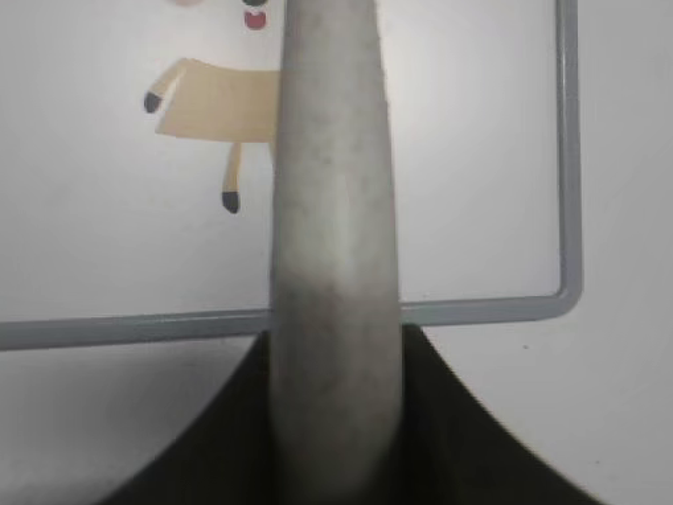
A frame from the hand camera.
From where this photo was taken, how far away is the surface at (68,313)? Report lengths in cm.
19.9 cm

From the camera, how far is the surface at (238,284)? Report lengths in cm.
20.5 cm

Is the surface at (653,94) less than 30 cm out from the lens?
yes

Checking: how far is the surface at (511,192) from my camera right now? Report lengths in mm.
217 mm

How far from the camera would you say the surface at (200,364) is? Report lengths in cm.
21.0 cm

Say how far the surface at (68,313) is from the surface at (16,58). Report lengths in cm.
7.9 cm

